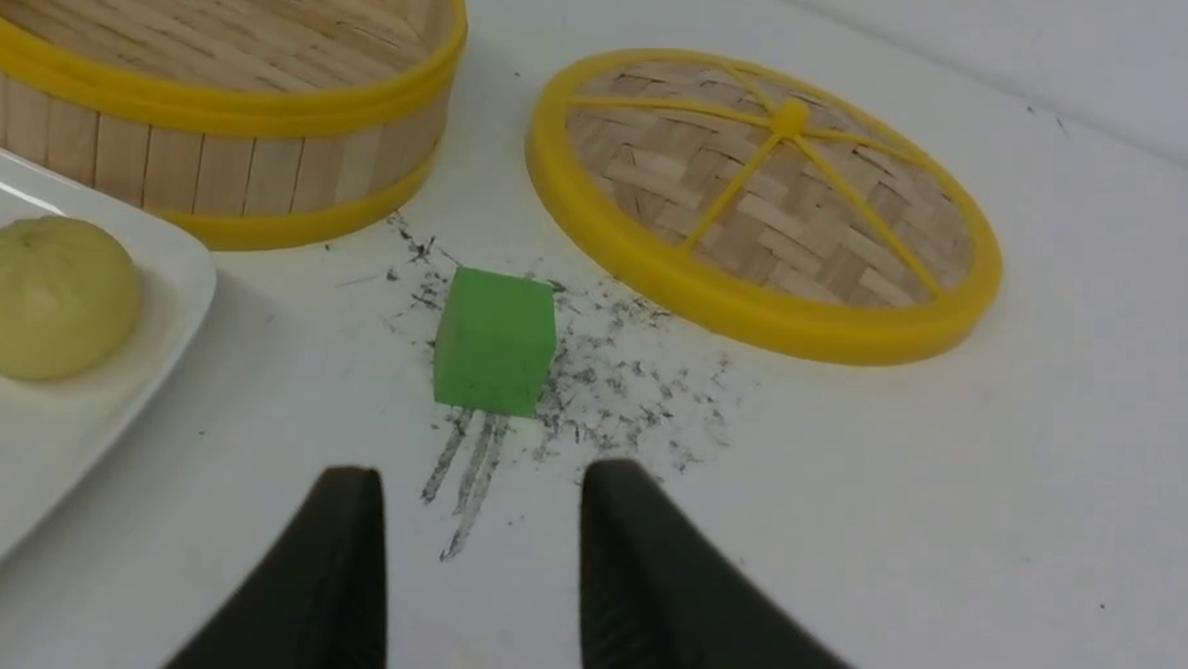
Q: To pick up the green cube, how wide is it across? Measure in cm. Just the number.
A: 4.0
